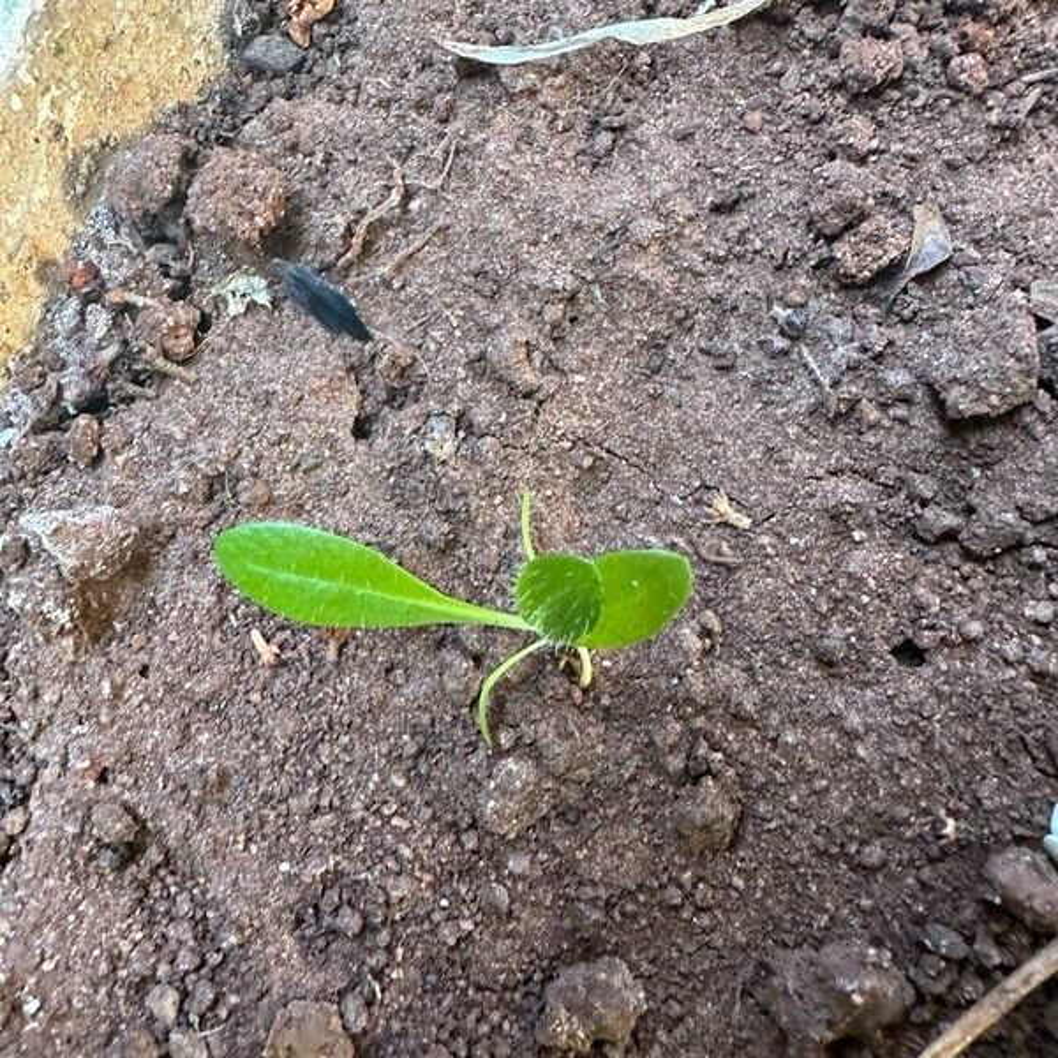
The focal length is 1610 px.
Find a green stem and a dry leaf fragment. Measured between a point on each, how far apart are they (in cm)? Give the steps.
Green stem: at (494, 681), depth ≈ 18.2 cm
Dry leaf fragment: at (923, 249), depth ≈ 20.1 cm
Gap across the image ≈ 7.5 cm
Depth gap = 20.1 - 18.2 = 1.9 cm
Straight-line distance = √(gap across the image² + depth gap²) = √(7.5² + 1.9²) = 7.7 cm
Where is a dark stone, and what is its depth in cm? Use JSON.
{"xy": [836, 995], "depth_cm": 16.6}
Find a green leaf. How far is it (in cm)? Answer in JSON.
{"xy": [334, 579], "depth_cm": 18.3}
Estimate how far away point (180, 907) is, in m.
0.181
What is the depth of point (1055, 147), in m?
0.208
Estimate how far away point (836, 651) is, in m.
0.182
